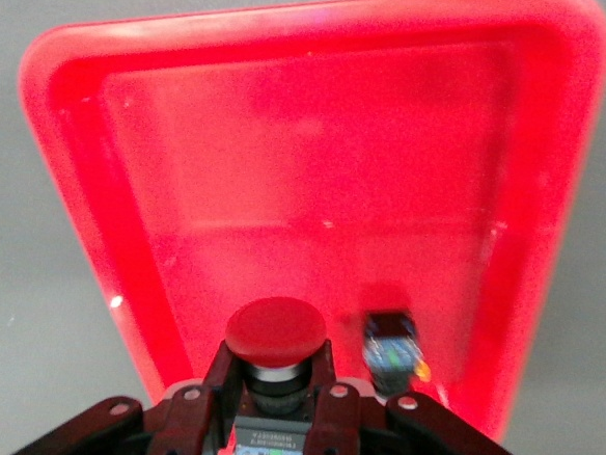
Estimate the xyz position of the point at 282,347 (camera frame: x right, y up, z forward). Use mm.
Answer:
(-7, -43, 146)

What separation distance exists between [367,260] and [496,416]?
0.156 meters

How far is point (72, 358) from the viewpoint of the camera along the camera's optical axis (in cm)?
32.9

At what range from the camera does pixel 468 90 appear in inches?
7.97

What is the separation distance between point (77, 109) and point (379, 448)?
0.209 meters

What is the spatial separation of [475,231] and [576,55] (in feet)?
0.354

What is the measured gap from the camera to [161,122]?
8.71 inches

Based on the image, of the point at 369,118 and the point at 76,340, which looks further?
the point at 76,340

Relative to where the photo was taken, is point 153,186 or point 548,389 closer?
point 153,186

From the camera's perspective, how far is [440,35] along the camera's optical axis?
0.595 feet

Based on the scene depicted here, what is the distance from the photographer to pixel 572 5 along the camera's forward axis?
0.161 m

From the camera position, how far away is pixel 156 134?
0.225 meters

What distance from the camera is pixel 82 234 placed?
0.233 metres

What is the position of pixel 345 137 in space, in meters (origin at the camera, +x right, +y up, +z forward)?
(0.023, 0.049, 0.220)

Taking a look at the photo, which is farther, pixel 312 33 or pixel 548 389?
pixel 548 389

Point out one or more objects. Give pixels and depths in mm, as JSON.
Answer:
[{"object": "red tray", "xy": [72, 181], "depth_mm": 217}, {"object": "round red-capped button", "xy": [275, 331], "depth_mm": 153}]

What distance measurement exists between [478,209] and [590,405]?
21.7 cm

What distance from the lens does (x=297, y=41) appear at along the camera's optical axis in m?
0.184
